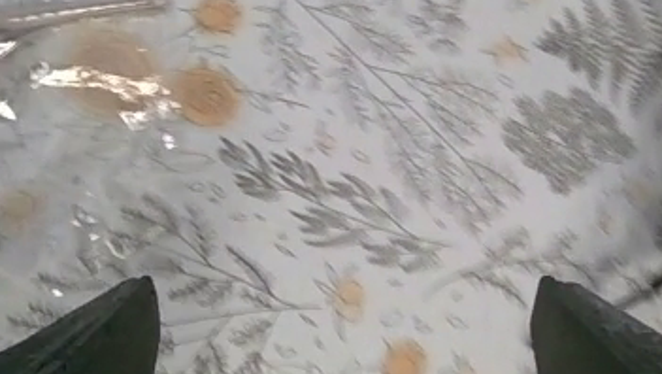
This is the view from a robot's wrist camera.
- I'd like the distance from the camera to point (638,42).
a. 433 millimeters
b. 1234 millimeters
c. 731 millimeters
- a
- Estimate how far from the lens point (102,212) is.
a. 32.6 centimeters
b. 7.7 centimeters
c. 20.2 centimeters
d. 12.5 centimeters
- a
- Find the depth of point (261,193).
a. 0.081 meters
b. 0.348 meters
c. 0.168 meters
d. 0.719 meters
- b
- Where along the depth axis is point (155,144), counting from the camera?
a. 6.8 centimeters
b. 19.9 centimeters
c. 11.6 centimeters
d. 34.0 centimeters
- d
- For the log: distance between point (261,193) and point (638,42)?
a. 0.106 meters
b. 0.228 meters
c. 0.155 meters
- b
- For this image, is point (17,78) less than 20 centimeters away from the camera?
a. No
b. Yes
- a
